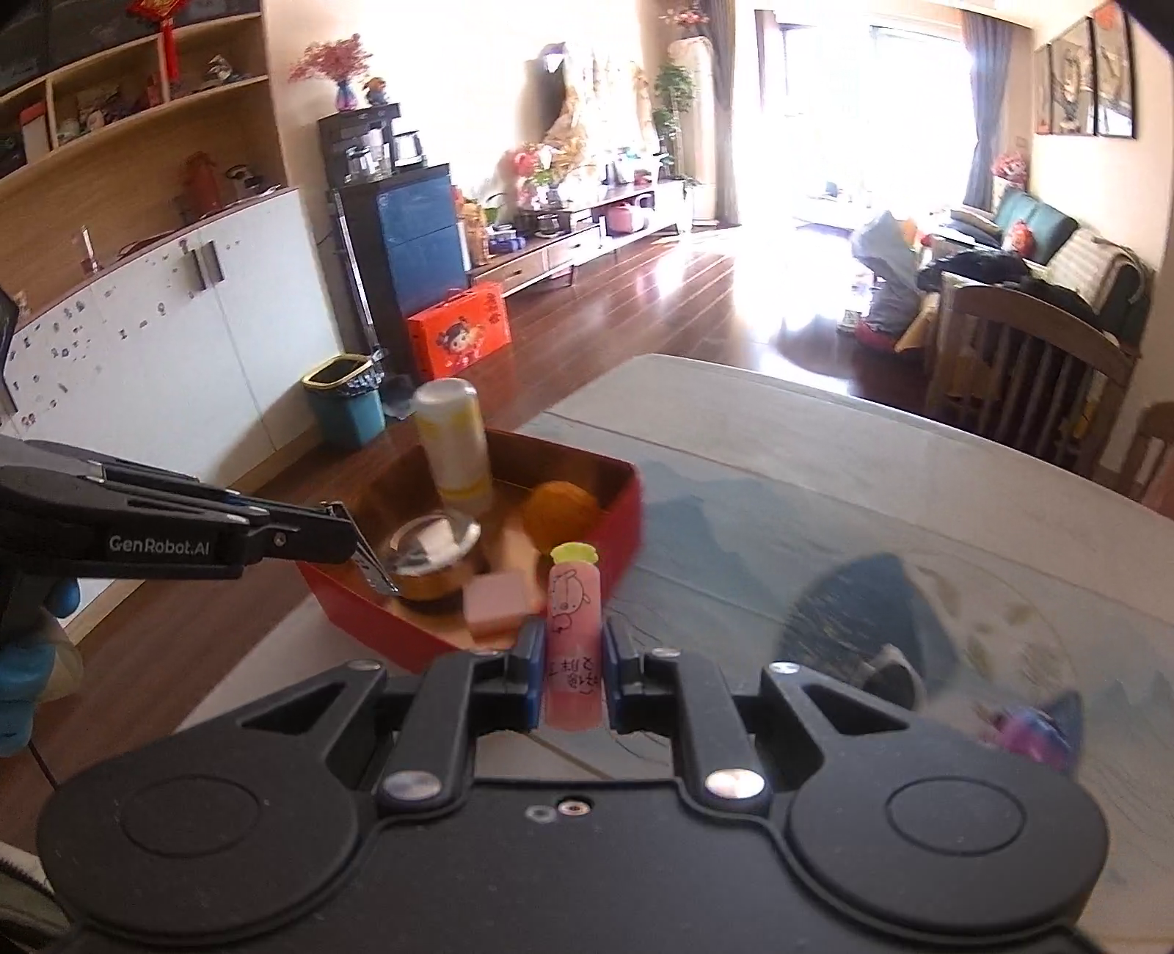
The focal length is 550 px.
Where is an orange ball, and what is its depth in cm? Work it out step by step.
Pixel: (560, 511)
Edges: (523, 527), (595, 498)
Size in pixels = sqrt((595 - 523)^2 + (527 - 498)^2) = 78 px
Actual size ≈ 5.3 cm
Depth = focal length * actual size / size in pixels = 550 * 5.3 / 78 = 37.4 cm
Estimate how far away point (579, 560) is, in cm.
16.4
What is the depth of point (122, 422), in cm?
126.6
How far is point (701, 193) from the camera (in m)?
4.078
